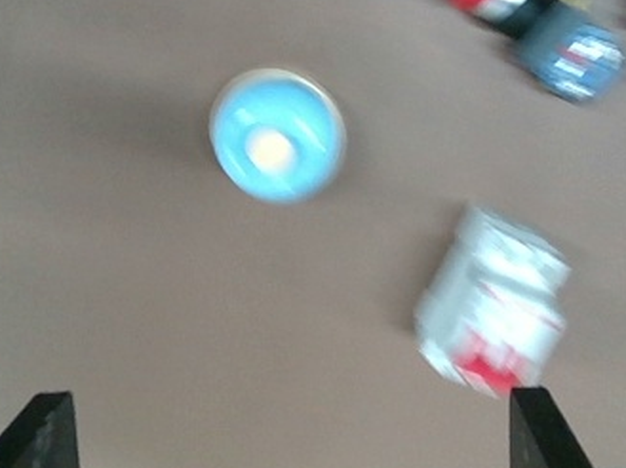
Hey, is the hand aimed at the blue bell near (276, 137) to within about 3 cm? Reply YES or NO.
NO
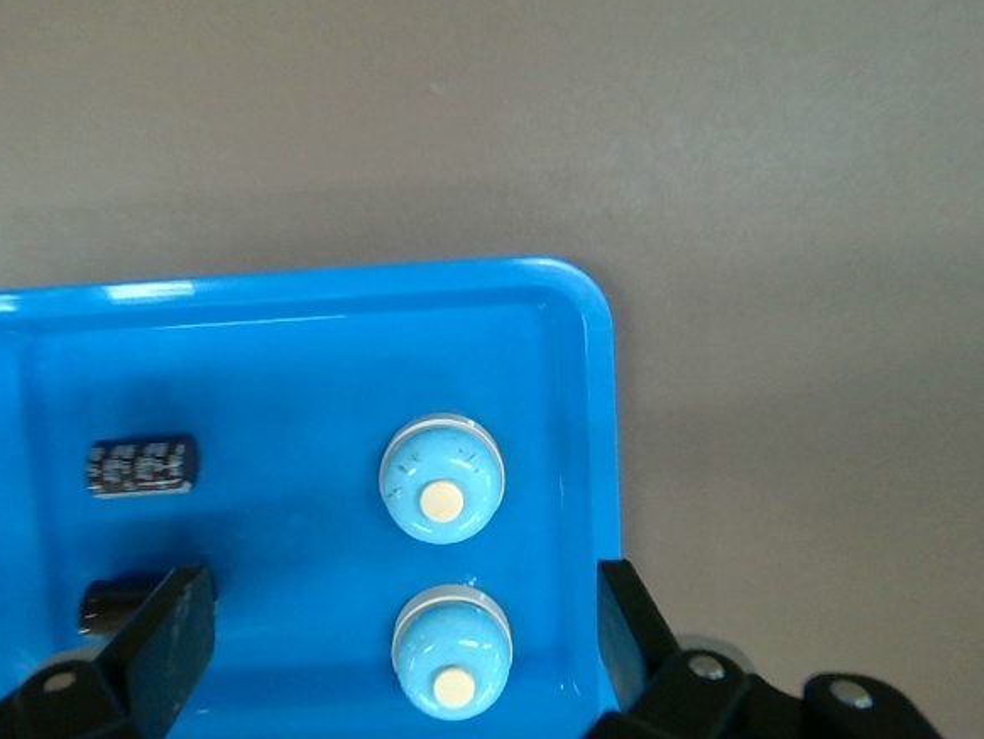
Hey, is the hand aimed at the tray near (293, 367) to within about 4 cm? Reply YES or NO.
NO
